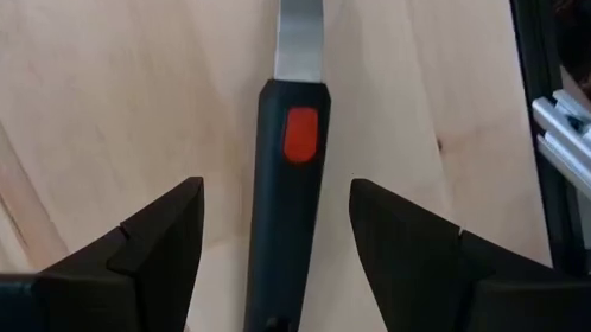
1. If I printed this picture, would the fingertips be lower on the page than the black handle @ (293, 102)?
yes
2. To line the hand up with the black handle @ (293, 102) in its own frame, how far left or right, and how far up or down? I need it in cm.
right: 0.8; up: 2.0
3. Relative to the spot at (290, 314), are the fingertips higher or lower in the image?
higher
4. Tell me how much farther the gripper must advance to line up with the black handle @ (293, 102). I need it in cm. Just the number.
3.3
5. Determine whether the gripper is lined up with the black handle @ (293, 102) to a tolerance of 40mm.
yes
